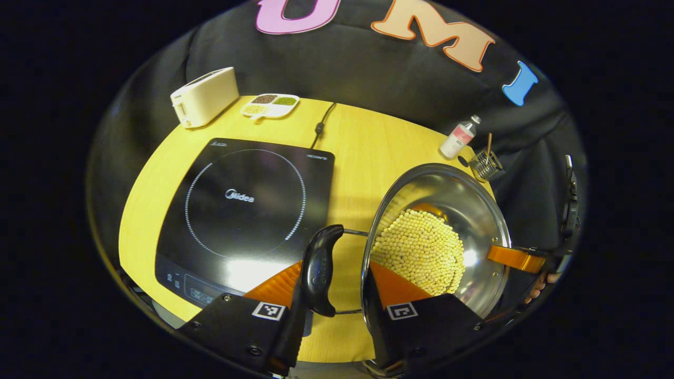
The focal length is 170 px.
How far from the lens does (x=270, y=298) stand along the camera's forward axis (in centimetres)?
7.4

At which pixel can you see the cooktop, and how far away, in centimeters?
(247, 206), 21.3 centimeters

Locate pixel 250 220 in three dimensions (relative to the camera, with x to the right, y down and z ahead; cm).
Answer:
(-11.7, 4.3, 20.3)

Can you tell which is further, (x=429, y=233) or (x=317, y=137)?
(x=317, y=137)

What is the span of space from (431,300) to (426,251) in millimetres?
149

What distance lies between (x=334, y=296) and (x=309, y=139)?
1.184 ft

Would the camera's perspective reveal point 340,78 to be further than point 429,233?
Yes

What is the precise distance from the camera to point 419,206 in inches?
8.52

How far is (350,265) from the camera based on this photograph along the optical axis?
0.23 metres

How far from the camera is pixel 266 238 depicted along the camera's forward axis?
0.20 metres

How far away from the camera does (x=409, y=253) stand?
18.6cm

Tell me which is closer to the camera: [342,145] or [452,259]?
[452,259]

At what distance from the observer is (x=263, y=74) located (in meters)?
0.37

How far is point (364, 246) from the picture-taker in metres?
0.25

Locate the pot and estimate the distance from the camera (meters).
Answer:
(463, 211), 0.206 meters

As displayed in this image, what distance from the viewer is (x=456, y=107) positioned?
1.275 ft

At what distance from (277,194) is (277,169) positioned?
0.166 ft

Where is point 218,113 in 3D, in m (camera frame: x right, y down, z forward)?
(-0.351, -0.265, 0.352)

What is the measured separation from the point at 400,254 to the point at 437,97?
20.98 inches
